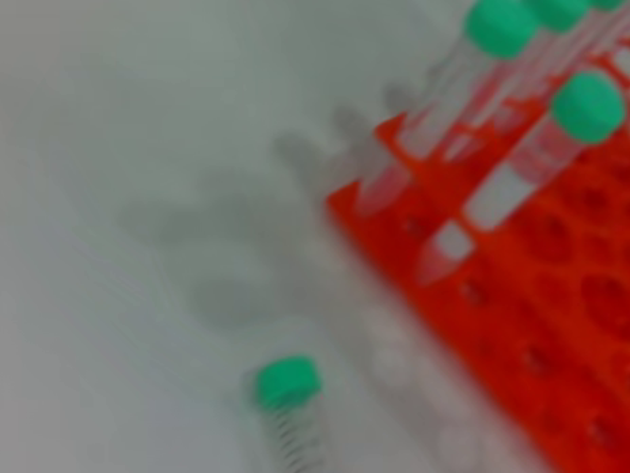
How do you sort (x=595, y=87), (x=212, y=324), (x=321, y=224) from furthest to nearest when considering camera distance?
(x=321, y=224)
(x=212, y=324)
(x=595, y=87)

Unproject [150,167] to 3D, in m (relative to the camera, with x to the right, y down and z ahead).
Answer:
(-0.059, -0.024, 0.293)

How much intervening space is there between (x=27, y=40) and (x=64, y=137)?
46 mm

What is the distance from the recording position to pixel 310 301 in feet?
0.95

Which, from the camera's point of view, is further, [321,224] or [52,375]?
[321,224]

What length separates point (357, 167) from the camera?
0.34 meters

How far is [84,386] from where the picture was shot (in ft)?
0.79

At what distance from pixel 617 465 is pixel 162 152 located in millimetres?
194

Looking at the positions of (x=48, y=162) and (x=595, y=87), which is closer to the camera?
(x=595, y=87)

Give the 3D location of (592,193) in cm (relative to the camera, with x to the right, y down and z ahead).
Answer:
(10.6, -1.7, 31.9)

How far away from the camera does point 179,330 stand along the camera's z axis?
262 millimetres

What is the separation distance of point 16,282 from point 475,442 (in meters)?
0.16

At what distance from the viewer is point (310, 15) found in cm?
38.3

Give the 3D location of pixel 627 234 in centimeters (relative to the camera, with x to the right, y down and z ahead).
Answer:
(11.6, -0.1, 30.9)

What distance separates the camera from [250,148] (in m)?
0.32

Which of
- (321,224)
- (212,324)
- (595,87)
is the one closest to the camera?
(595,87)

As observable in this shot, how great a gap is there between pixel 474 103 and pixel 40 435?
17.4 cm

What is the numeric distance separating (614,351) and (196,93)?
17.9 cm

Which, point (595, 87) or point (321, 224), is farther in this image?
point (321, 224)

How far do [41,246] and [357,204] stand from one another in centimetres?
11.3

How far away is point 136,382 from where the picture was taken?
0.25 m

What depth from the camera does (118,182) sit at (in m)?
0.28

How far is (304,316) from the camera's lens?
28.6 cm
